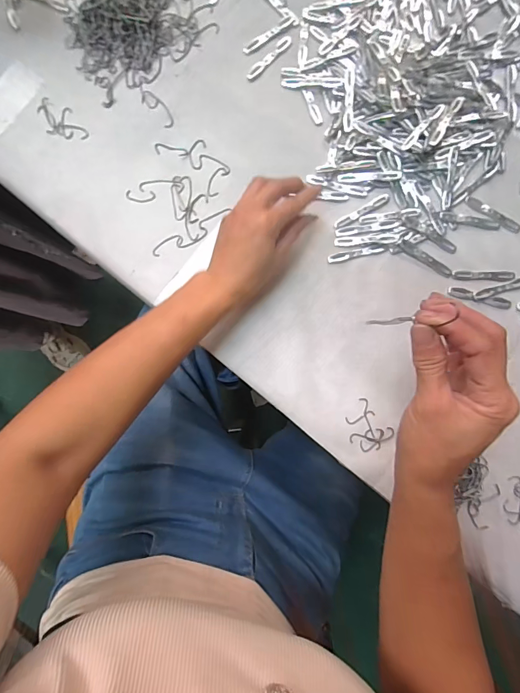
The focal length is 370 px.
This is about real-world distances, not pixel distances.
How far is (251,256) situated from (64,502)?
0.242m

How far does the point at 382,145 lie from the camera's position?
0.406 meters

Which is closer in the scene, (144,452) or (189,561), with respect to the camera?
(189,561)

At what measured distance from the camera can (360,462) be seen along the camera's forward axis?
0.394m

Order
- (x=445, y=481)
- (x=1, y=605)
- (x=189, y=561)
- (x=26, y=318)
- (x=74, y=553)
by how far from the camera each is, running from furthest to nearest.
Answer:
(x=26, y=318) → (x=74, y=553) → (x=189, y=561) → (x=445, y=481) → (x=1, y=605)

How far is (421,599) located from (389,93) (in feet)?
1.557

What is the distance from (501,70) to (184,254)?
42.0cm

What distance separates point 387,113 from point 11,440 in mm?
463

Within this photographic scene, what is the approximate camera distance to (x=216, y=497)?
0.453 meters

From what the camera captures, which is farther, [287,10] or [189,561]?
[287,10]

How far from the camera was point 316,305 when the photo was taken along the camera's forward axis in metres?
0.405

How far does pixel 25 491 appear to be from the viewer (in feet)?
0.730

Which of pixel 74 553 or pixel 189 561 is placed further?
pixel 74 553

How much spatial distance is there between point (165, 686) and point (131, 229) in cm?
39.4

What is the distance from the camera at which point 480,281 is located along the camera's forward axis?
1.339 feet

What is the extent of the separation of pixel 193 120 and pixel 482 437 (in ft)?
1.406

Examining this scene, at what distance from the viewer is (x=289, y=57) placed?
16.67 inches

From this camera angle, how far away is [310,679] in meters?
0.200

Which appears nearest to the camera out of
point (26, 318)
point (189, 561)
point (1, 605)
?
point (1, 605)

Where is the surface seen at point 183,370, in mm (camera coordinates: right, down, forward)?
(-111, 34, 533)

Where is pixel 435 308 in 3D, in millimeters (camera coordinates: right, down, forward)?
(109, -24, 228)

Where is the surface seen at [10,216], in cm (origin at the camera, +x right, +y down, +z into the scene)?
(-40.3, -21.0, 59.0)

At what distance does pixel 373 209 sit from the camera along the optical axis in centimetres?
41.2
